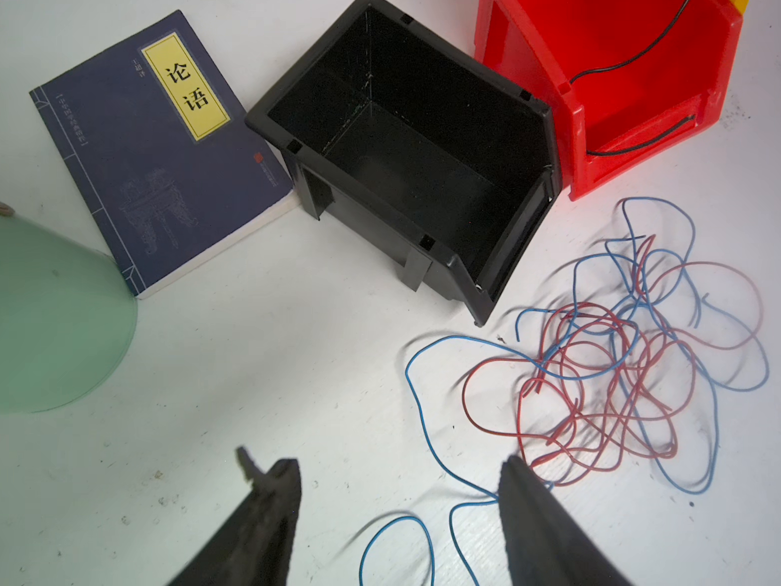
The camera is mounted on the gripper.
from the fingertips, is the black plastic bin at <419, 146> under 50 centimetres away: Yes.
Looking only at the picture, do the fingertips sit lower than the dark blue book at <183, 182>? Yes.
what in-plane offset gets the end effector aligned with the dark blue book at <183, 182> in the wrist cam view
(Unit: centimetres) 15.9 centimetres to the left, then 3.9 centimetres up.
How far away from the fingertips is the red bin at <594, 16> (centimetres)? 35.8 centimetres.
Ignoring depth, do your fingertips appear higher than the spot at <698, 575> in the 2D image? Yes.
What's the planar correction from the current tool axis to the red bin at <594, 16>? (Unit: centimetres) 16.2 centimetres to the right, then 14.8 centimetres up.
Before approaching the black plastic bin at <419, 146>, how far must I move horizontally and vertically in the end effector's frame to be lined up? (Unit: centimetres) 1.5 centimetres to the right, then 5.7 centimetres up.
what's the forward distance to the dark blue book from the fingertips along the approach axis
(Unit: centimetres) 18.8 centimetres.
